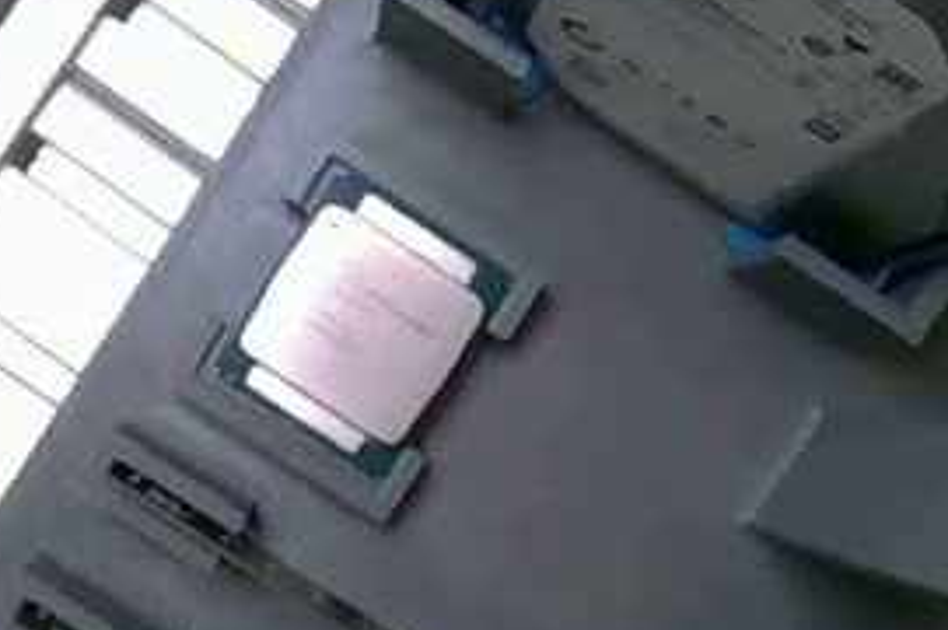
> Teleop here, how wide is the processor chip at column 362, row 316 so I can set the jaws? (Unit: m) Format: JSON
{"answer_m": 0.042}
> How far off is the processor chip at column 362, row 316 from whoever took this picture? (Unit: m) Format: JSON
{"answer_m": 0.295}
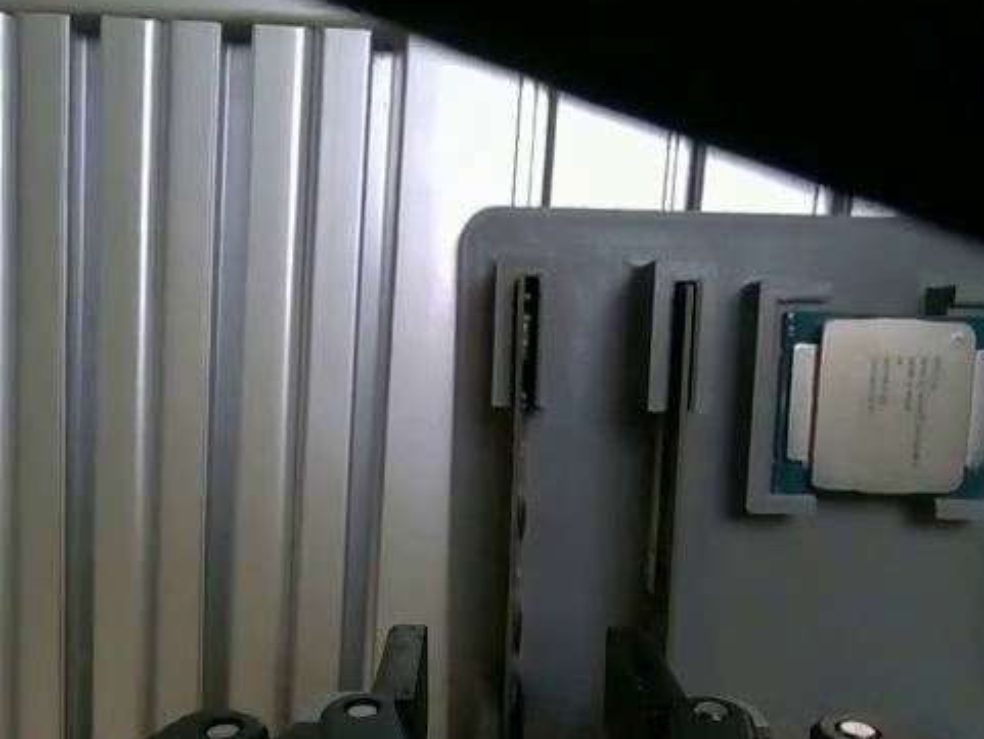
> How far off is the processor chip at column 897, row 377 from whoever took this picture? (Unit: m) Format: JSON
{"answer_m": 0.193}
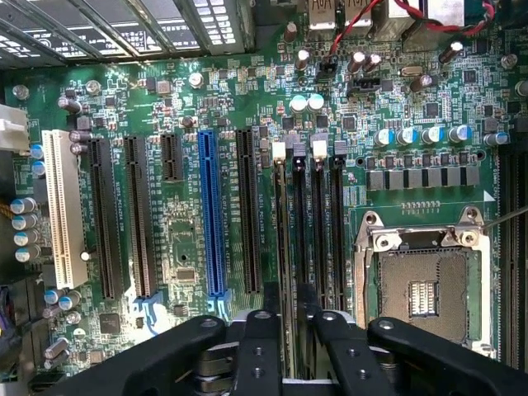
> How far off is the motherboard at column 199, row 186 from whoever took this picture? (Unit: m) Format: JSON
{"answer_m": 0.186}
